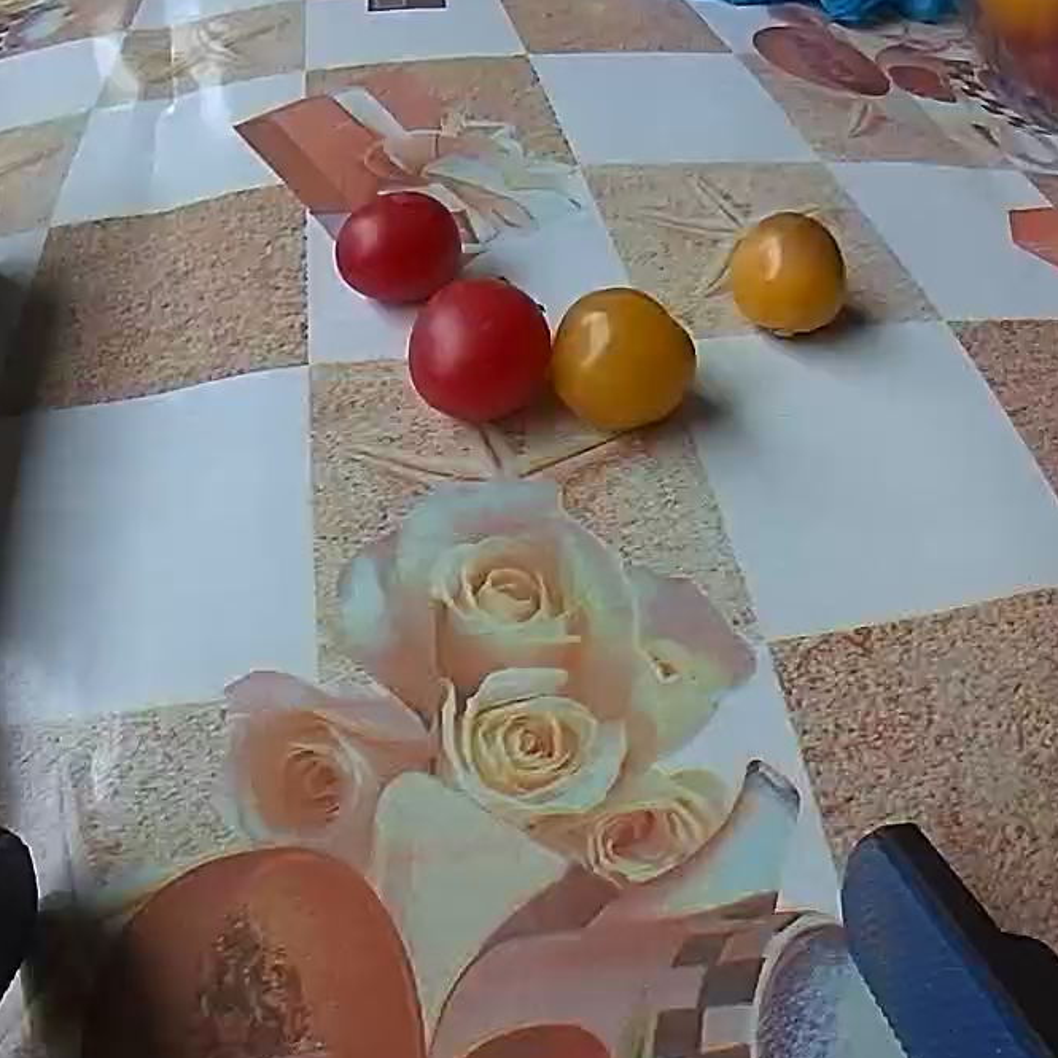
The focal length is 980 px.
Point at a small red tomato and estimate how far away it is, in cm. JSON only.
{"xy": [476, 336], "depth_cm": 15.2}
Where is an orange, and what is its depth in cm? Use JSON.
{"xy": [786, 264], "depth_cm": 16.4}
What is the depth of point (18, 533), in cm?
15.4
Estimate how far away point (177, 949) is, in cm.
11.1
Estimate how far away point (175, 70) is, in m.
0.266
